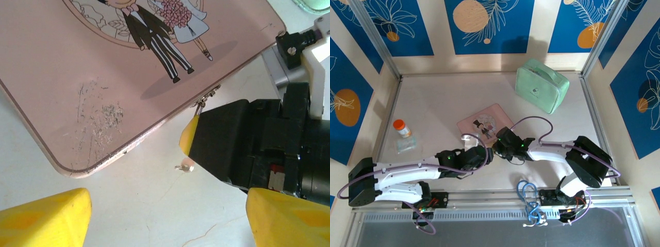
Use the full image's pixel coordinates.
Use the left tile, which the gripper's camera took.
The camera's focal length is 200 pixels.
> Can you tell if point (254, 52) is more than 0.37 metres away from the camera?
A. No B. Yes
A.
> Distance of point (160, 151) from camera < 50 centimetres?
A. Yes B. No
A.
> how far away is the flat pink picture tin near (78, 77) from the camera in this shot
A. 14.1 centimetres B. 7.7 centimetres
A.
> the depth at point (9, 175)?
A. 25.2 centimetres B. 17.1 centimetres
B.
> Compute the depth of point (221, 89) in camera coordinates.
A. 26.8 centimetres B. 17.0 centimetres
A.
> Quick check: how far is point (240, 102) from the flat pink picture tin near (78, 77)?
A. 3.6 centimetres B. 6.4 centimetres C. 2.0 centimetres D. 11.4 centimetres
D.
